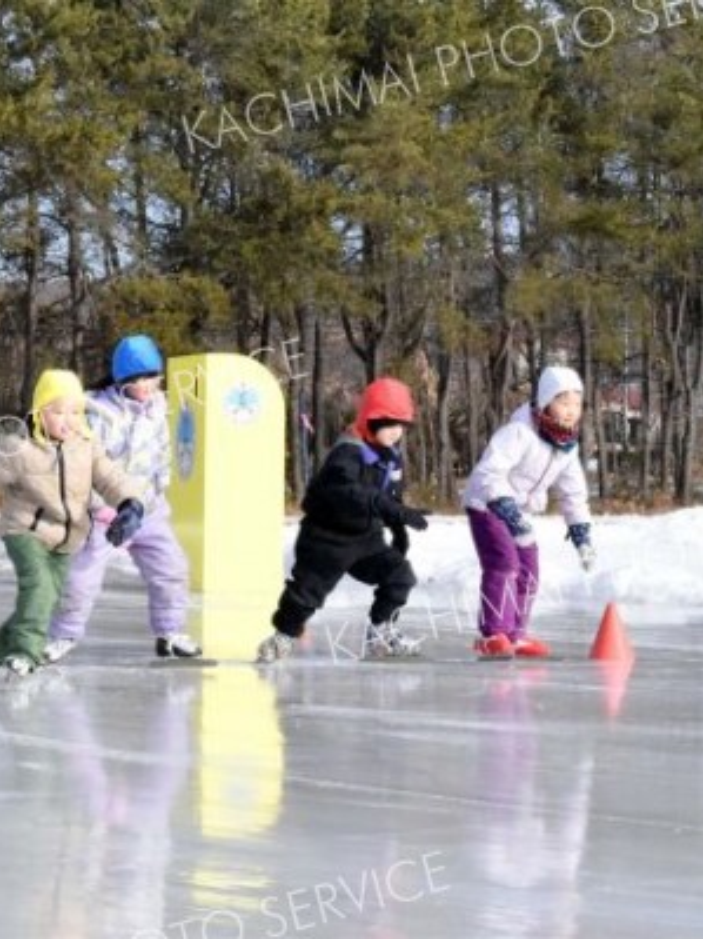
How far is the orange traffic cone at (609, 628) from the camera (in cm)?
1168.8
